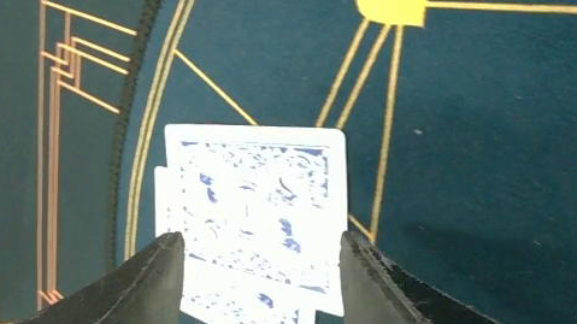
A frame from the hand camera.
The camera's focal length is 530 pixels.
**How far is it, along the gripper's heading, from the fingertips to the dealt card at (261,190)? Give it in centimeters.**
The along-axis distance from the fingertips to the dealt card at (261,190) works out to 4.7 cm.

